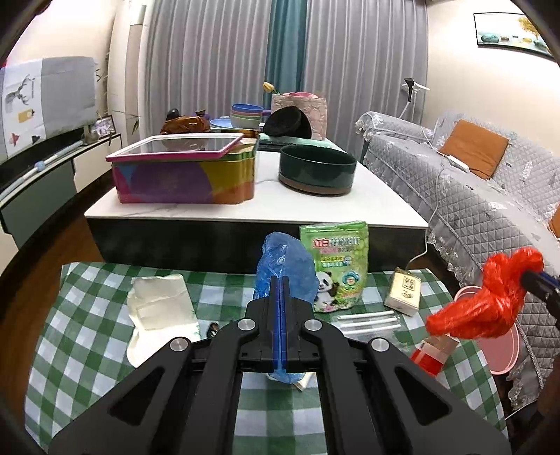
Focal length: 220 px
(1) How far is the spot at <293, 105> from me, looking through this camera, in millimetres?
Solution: 691 millimetres
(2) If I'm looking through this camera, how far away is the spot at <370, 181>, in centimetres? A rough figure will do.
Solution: 45 centimetres
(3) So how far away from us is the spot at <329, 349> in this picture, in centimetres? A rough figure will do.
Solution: 6 centimetres
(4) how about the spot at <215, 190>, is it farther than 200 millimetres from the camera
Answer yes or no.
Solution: yes
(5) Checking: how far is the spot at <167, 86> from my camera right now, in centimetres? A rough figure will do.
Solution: 153 centimetres
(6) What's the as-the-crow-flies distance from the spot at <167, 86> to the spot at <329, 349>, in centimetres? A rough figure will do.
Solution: 231 centimetres
